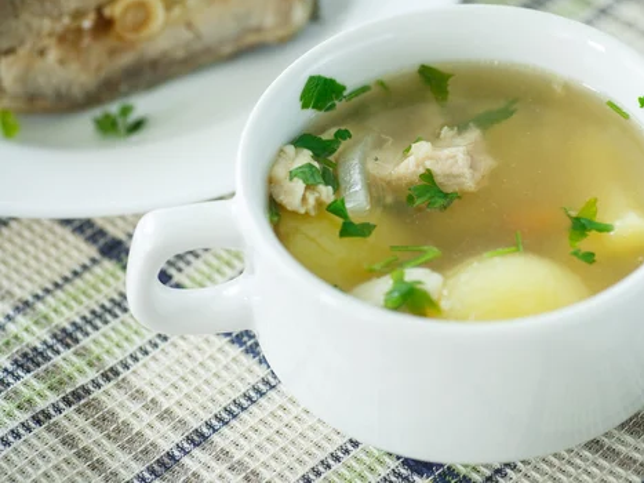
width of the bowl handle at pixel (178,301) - 30 mm.
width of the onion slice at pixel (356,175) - 7 mm.
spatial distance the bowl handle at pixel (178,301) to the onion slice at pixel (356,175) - 56 mm.
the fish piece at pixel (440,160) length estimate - 31 mm.
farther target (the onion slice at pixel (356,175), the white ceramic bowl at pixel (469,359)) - The onion slice.
